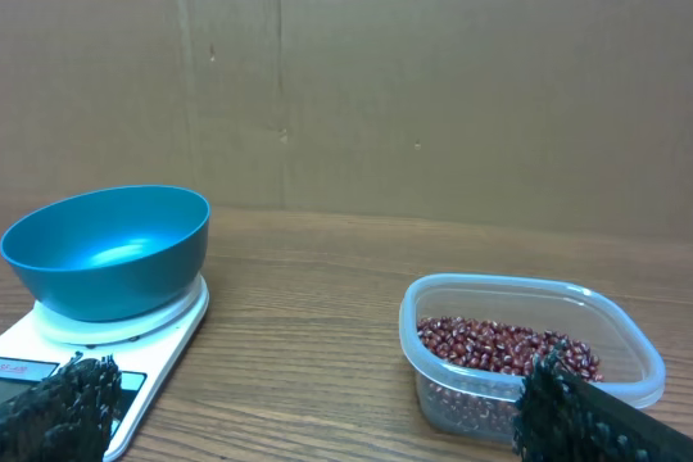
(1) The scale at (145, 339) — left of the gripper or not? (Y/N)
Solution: Y
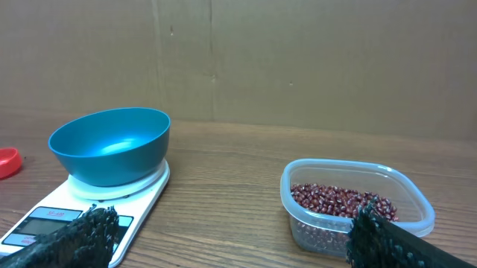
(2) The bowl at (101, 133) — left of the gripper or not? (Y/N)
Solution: Y
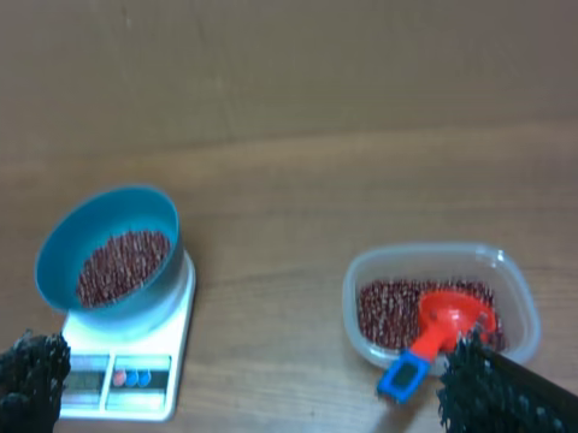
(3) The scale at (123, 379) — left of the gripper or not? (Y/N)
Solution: Y
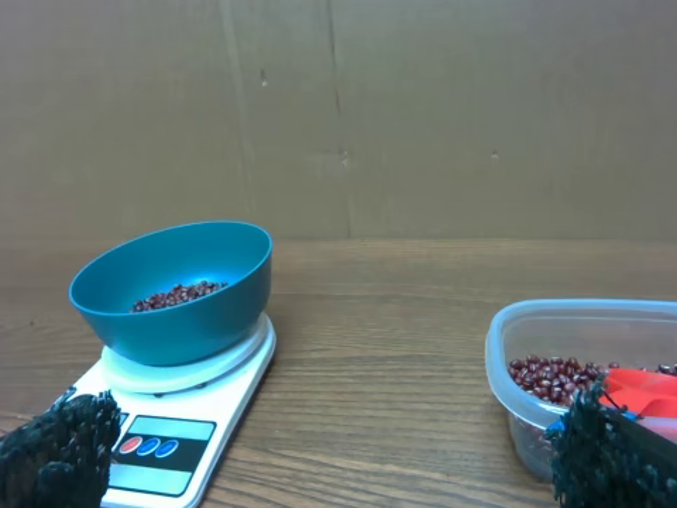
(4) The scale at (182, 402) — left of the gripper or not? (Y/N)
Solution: Y
